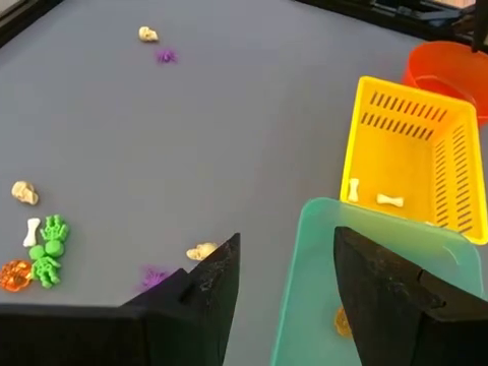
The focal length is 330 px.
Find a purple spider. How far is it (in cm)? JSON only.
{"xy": [166, 55], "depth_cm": 39.7}
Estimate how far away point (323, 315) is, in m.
0.259
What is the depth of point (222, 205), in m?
0.302
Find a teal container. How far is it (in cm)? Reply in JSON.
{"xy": [310, 346], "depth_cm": 24.7}
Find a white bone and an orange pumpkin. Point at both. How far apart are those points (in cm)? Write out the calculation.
White bone: pixel (35, 222), depth ≈ 27.5 cm
Orange pumpkin: pixel (14, 275), depth ≈ 24.9 cm
Gap across the image ≈ 3.8 cm
Depth gap = 27.5 − 24.9 = 2.6 cm
Distance = √(gap across the image² + depth gap²) = √(3.8² + 2.6²) = 4.6 cm
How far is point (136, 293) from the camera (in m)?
0.257
